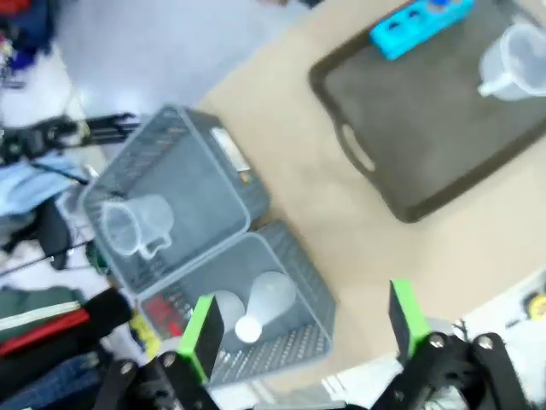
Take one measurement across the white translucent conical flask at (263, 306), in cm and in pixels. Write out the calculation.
Real size ~ 6.1 cm
Endpoints: (250, 293), (275, 318)
Size in pixels = sqrt((275 - 250)**2 + (318 - 293)**2) = 35 px
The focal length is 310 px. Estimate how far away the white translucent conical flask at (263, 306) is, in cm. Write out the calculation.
Distance from the camera = focal length * real size / size in pixels = 310 * 6.1 / 35 = 54.0 cm
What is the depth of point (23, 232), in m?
1.509
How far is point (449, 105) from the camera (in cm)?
40.9
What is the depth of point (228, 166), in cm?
44.6
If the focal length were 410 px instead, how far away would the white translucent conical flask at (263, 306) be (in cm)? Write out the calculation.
Distance from the camera = focal length * real size / size in pixels = 410 * 6.1 / 35 = 71.5 cm
